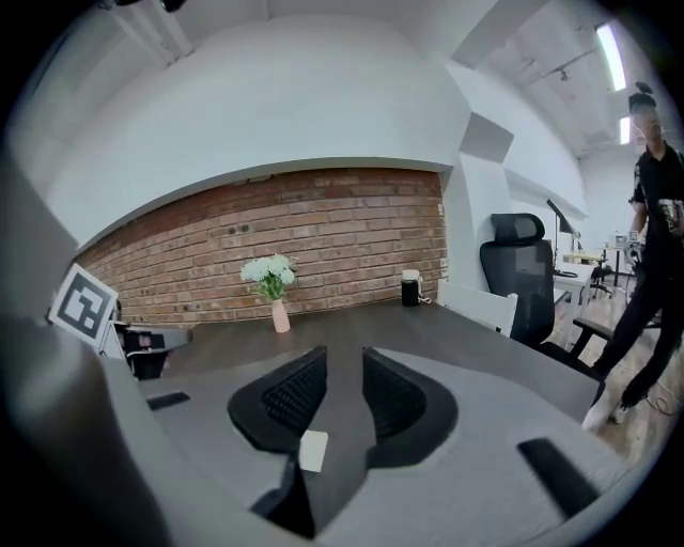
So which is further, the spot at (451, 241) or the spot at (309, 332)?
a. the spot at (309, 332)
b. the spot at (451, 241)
b. the spot at (451, 241)
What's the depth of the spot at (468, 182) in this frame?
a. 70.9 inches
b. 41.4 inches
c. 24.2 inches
c. 24.2 inches
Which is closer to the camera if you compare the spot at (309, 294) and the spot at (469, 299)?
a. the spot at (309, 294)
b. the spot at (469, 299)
b. the spot at (469, 299)
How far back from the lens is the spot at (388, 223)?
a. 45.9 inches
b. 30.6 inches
b. 30.6 inches
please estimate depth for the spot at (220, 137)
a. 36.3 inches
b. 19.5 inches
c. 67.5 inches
b. 19.5 inches
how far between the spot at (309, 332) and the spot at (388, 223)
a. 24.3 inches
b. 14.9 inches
a. 24.3 inches
